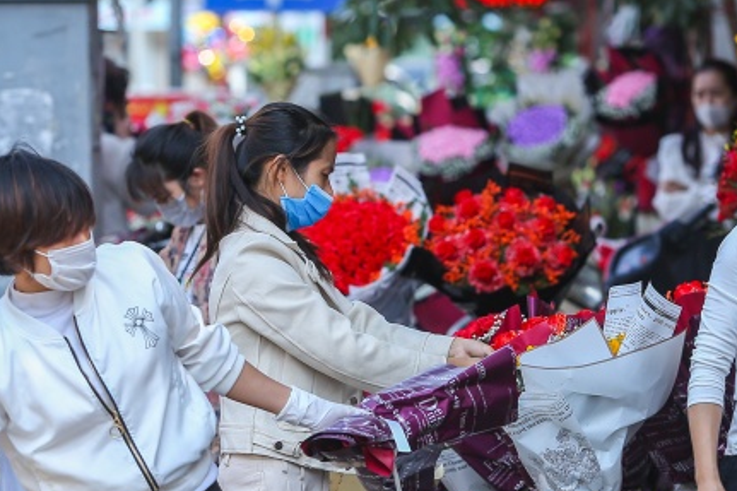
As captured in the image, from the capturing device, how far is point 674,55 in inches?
969

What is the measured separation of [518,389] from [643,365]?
0.99 ft

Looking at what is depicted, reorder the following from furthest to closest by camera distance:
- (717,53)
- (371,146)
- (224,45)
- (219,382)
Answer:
(224,45) → (717,53) → (371,146) → (219,382)

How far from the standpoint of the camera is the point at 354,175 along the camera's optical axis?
52.5ft

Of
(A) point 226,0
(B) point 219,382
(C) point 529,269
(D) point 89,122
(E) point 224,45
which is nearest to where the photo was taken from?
(B) point 219,382

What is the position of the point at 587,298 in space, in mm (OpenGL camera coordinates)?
(957, -232, -18710)

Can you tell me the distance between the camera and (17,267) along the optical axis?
9.33m

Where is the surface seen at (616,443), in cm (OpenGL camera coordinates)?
(59, -47, -1014)

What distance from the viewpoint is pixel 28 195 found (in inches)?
362

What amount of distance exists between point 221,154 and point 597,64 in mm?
17330

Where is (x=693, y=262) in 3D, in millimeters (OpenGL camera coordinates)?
(1295, -68, -17041)

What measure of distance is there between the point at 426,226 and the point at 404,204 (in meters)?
0.23

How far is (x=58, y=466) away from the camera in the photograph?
9373 mm

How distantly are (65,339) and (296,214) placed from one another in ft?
5.64

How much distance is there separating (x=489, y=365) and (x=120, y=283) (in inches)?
36.2

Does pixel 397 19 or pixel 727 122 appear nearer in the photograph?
pixel 727 122

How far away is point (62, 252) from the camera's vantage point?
923 centimetres

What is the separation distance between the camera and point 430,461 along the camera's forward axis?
10427 mm

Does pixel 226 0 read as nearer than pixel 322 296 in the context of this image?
No

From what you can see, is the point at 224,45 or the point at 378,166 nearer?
the point at 378,166

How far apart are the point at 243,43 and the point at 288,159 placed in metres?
57.6

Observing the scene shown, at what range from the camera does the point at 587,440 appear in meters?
10.1

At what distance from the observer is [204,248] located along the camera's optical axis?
39.9ft
